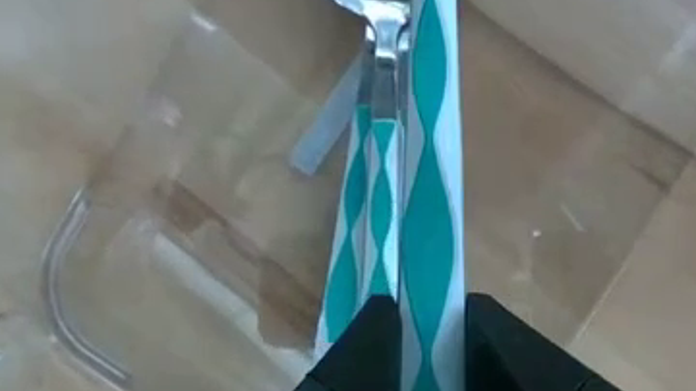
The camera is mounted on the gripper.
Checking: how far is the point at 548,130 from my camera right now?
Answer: approx. 0.182 m
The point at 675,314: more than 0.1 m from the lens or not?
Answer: yep
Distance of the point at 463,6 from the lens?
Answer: approx. 0.186 m
